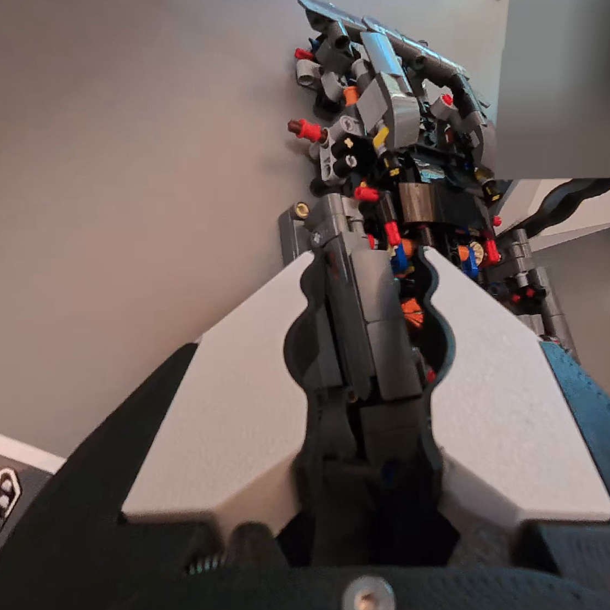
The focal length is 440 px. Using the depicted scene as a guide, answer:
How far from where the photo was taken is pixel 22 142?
0.474 ft

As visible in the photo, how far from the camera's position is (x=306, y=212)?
0.171 meters

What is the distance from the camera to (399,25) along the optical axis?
0.835ft

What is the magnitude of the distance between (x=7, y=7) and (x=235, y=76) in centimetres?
7.3

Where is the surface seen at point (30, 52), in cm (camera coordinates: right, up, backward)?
(-8.3, 7.9, -15.2)

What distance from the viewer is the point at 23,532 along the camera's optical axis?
6.7cm

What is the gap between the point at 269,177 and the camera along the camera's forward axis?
0.604 feet

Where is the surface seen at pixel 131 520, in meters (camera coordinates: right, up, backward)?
(-0.023, -0.030, -0.067)

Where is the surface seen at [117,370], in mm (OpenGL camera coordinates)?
(-53, -19, -141)

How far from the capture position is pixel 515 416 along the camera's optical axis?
7.2 cm

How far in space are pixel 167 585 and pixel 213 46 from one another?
0.192 m

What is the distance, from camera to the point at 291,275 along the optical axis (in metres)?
0.117

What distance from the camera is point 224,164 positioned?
17.5 centimetres

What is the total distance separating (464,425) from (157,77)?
16.4 centimetres

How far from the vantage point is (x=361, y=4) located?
241 millimetres
